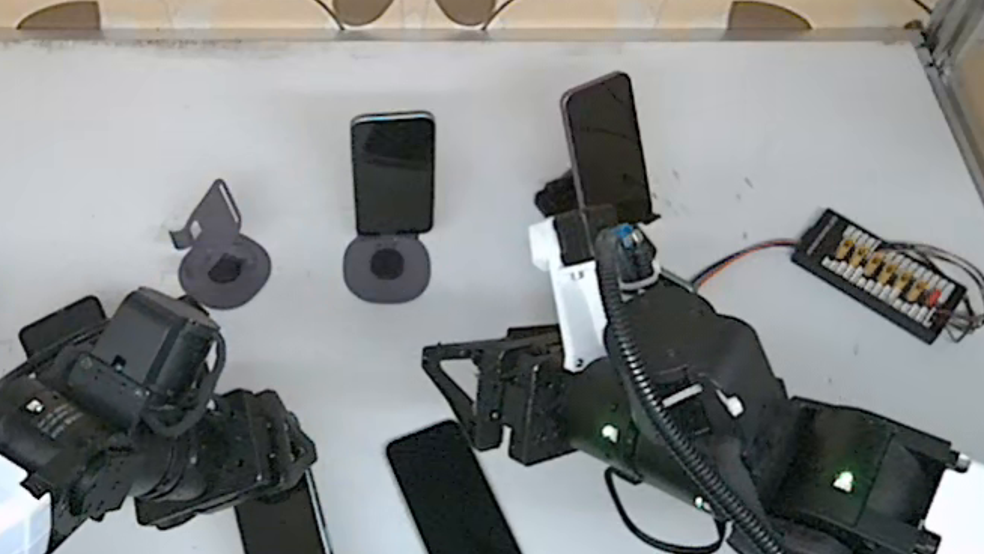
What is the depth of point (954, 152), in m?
1.130
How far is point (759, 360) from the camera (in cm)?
53.6
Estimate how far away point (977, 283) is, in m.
0.994
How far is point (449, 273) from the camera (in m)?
1.042
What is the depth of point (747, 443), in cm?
53.2
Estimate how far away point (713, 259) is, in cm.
104.2
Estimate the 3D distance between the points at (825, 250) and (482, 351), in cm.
53.5
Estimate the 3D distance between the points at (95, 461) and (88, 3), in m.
0.753
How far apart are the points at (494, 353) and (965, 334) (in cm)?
58.6
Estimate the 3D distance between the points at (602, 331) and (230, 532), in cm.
38.7
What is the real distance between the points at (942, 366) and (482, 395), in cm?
56.2
